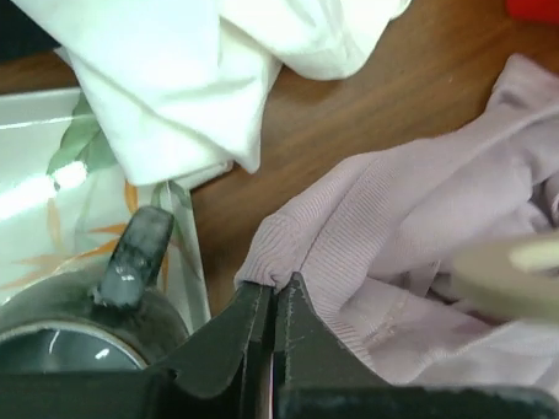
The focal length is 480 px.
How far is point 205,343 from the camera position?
0.293 feet

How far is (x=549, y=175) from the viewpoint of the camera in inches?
10.57

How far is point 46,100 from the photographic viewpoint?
9.55 inches

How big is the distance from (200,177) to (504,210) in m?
0.16

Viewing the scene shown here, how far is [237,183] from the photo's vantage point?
10.52 inches

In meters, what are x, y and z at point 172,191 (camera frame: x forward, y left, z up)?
(0.250, 0.055, 0.010)

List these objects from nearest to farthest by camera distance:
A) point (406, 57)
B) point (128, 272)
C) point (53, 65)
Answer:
point (128, 272) → point (53, 65) → point (406, 57)

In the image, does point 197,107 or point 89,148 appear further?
point 89,148

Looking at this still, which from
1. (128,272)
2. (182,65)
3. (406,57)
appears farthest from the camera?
(406,57)

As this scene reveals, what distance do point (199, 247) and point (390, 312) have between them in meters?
0.11

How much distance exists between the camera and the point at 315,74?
0.23 metres

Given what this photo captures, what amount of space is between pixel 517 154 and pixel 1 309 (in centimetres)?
26.3

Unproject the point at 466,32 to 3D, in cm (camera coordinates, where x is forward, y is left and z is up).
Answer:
(27.8, -11.2, 10.6)

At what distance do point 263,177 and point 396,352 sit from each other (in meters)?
0.12

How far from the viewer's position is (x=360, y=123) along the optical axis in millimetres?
274

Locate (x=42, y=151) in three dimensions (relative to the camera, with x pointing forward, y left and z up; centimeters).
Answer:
(24.8, 12.1, 3.0)

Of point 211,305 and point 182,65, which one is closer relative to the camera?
point 182,65

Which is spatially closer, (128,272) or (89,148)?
(128,272)

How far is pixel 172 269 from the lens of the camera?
260mm

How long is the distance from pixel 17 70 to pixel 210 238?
130 mm

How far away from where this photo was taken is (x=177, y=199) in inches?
9.84

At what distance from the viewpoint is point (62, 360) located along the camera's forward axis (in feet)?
0.58

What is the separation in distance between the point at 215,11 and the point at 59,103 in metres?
0.10
